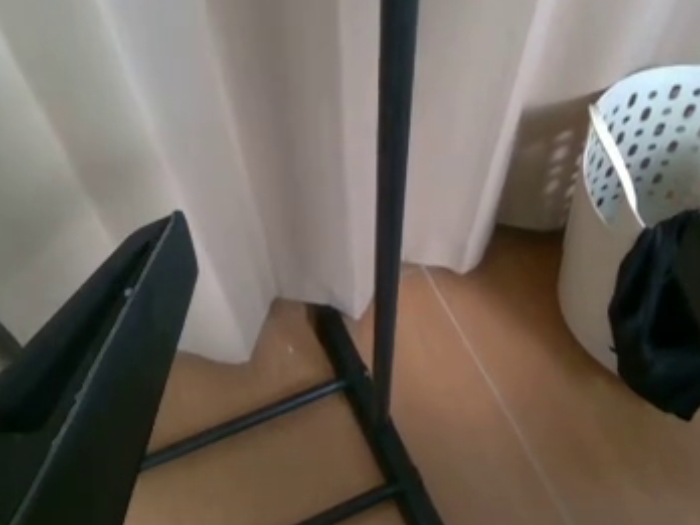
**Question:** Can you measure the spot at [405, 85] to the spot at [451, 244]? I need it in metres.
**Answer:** ~0.593 m

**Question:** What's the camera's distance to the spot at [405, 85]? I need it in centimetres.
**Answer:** I'd say 42.2 cm.

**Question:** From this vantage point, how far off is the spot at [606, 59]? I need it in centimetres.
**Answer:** Roughly 80.9 cm from the viewpoint.

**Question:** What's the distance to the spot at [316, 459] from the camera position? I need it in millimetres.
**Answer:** 902 mm from the camera.

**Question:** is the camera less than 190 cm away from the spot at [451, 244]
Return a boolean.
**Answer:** True

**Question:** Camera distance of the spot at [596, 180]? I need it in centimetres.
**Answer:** 86.9 cm or so.

